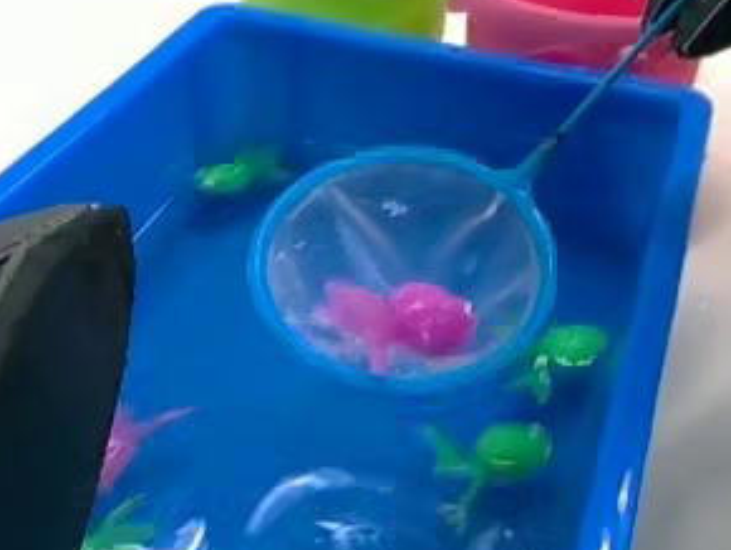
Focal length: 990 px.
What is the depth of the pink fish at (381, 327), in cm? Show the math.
Physical span ≈ 4.1 cm
Opposite edges: (326, 326), (474, 331)
Apparent span = √((474 - 326)² + (331 - 326)²) = 148 px
Distance from the camera = focal length · physical span / apparent span = 990 · 4.1 / 148 = 27.4 cm
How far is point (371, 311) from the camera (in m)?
0.28
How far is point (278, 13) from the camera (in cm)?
36.3
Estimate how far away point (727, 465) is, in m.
0.28
